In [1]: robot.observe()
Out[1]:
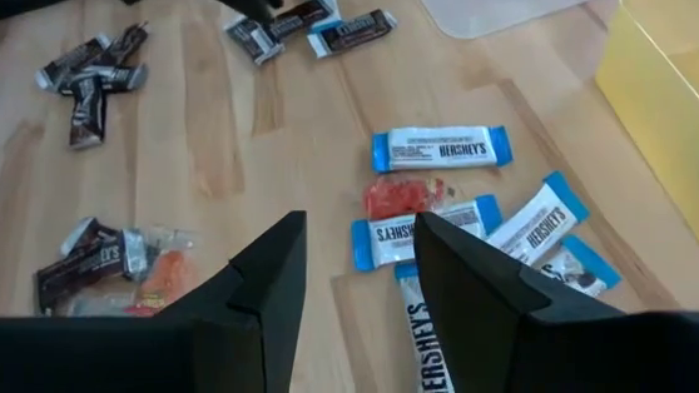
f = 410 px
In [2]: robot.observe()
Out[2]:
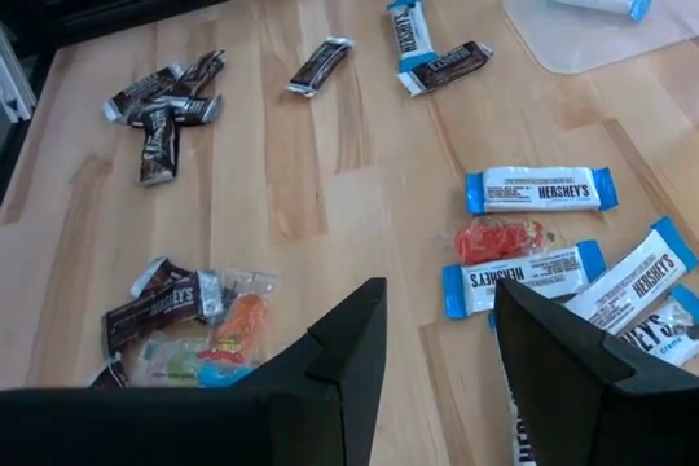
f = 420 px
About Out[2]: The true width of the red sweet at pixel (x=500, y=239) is 2.2 cm.
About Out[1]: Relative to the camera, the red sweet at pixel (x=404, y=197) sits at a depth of 26.1 cm.
